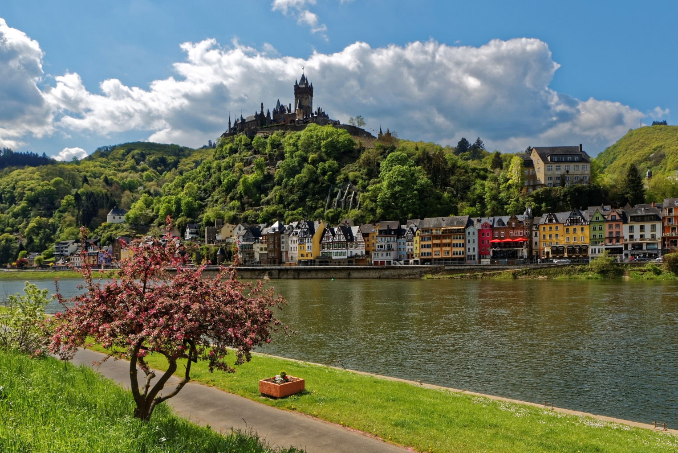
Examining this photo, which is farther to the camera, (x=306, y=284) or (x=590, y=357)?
(x=306, y=284)

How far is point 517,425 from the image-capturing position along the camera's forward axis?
38.7ft

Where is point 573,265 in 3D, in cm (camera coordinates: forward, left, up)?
(7599, -3926, -663)

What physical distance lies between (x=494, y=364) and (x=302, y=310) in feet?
76.8

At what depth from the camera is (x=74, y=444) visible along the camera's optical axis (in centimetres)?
658

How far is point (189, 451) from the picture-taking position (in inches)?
281

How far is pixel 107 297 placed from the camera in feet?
26.0

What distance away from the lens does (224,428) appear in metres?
10.2

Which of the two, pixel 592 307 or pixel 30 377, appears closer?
pixel 30 377

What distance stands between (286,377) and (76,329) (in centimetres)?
732

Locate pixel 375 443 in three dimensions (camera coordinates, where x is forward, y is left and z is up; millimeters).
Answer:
(9605, -770, -4576)

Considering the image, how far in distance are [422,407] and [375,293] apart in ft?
154

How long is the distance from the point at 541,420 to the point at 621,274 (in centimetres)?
7186

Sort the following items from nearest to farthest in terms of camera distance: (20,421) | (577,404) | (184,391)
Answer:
(20,421) → (184,391) → (577,404)

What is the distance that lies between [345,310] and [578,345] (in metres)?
21.5

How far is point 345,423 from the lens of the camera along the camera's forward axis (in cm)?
1098

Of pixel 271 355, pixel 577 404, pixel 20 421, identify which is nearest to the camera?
pixel 20 421

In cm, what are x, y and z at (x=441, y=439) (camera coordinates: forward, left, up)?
(1023, -231, -479)

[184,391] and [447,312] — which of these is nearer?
[184,391]

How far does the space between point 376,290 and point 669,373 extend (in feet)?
146

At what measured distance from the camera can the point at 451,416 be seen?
12.1 metres

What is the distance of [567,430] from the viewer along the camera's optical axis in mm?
11696

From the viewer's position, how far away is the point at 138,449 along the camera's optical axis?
6751 millimetres
